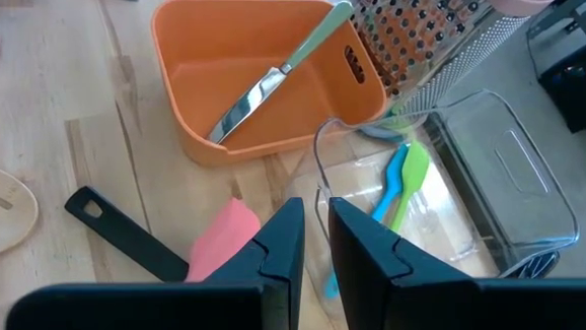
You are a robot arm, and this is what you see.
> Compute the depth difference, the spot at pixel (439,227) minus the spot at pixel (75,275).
5.7 inches
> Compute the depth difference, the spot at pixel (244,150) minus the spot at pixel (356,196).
-3.4 inches
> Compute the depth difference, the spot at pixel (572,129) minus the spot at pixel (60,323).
86.6 inches
